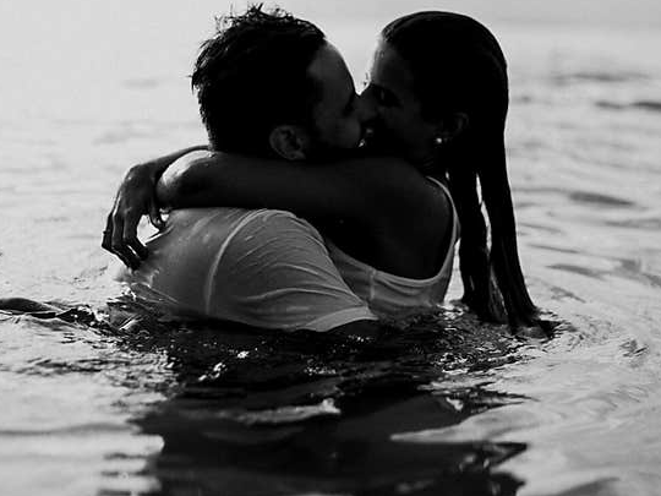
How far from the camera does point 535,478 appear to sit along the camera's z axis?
120 inches

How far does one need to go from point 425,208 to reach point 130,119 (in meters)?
7.70

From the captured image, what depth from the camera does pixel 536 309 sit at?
15.2 feet

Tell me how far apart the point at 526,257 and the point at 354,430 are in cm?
320

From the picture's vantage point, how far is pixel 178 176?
393 cm

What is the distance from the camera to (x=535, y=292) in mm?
5529

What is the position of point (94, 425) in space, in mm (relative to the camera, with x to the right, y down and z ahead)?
(-603, 454, 3221)

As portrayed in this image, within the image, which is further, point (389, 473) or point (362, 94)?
point (362, 94)

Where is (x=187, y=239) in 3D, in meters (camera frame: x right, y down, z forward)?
(-0.44, -0.03, 3.84)

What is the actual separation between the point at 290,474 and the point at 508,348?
1554 mm

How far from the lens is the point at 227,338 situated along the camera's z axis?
379cm

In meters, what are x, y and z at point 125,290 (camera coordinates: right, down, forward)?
(-0.68, 0.14, 4.19)

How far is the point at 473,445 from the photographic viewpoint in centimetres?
325

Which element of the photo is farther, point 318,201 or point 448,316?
point 448,316

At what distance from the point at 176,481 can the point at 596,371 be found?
1.75m

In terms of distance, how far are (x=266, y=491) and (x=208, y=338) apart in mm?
1043

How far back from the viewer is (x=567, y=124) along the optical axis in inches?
489

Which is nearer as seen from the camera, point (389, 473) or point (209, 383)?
point (389, 473)

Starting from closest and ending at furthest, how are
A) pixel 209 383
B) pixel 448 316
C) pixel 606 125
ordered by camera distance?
pixel 209 383, pixel 448 316, pixel 606 125

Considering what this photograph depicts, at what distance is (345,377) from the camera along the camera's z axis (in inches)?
145

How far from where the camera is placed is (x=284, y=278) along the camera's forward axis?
3675 mm

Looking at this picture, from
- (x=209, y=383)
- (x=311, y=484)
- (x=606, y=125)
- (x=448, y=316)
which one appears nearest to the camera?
(x=311, y=484)

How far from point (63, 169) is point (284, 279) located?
497 cm
